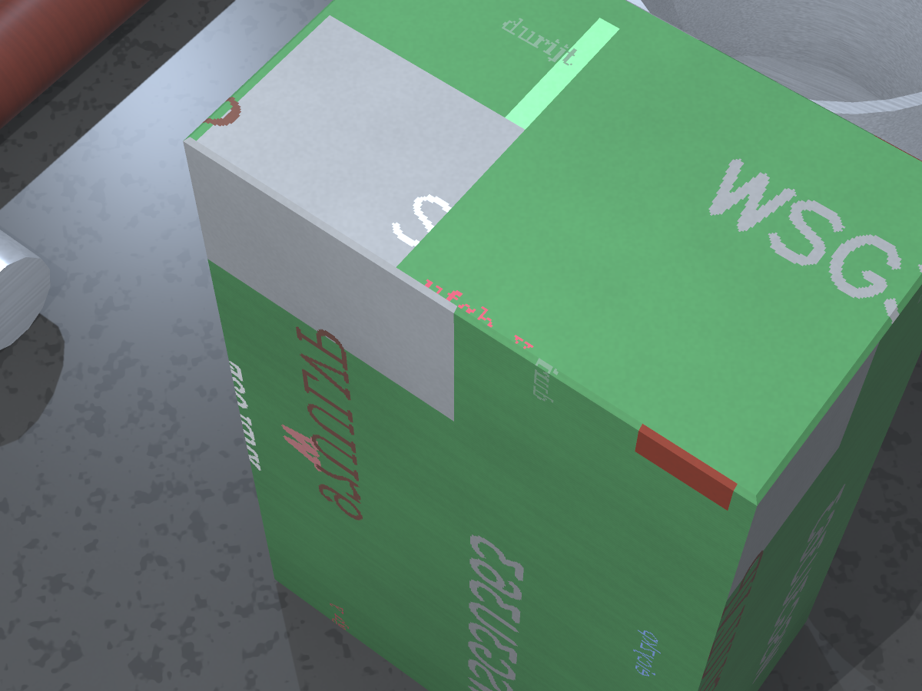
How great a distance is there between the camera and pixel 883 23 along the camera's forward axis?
0.443 m

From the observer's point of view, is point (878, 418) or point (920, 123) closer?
point (878, 418)

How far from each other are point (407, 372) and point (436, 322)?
21mm

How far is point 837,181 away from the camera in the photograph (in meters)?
0.257

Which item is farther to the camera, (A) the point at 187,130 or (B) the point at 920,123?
(A) the point at 187,130

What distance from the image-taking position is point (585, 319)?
244 mm

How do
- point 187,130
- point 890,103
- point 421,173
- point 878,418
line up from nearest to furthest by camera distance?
point 421,173 → point 878,418 → point 890,103 → point 187,130

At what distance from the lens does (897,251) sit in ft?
0.821

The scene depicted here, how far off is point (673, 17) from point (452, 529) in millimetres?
191

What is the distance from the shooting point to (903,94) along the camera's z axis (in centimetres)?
45.3

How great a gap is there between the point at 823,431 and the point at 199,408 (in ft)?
0.674

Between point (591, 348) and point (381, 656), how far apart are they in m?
0.161

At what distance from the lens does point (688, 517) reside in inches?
9.63

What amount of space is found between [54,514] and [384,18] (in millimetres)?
177

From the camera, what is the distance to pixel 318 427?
310mm

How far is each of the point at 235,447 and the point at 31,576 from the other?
0.054 m

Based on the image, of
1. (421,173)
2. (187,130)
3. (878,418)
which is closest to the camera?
(421,173)

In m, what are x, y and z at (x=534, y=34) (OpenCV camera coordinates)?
(0.011, -0.048, 0.271)

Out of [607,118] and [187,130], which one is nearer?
[607,118]

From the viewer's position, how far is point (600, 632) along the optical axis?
29.5 centimetres

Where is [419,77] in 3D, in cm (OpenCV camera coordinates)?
(-0.6, -4.0, 26.7)

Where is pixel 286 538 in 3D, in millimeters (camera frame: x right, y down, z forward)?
(-36, 40, 367)

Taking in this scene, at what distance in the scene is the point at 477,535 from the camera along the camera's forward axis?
0.299 meters
